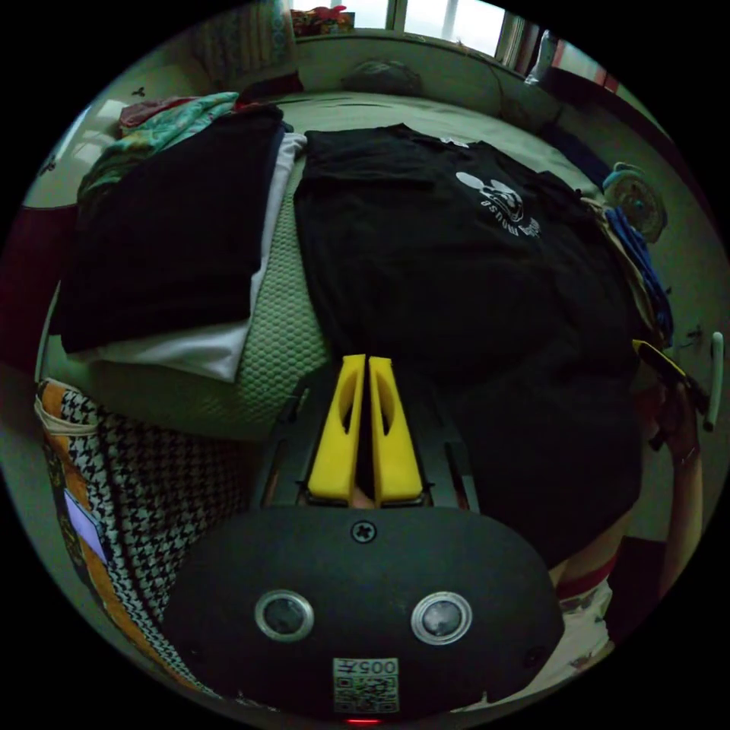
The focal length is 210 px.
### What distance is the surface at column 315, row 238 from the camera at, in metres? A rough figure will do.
0.23 m, roughly.

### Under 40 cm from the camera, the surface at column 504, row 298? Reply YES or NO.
YES

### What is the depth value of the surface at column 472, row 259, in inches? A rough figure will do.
I'd estimate 9 in.

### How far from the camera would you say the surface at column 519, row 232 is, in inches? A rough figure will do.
10 in or so.

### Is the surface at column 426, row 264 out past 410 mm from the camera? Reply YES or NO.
NO

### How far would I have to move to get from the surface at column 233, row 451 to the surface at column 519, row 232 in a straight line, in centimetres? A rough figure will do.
approx 88 cm

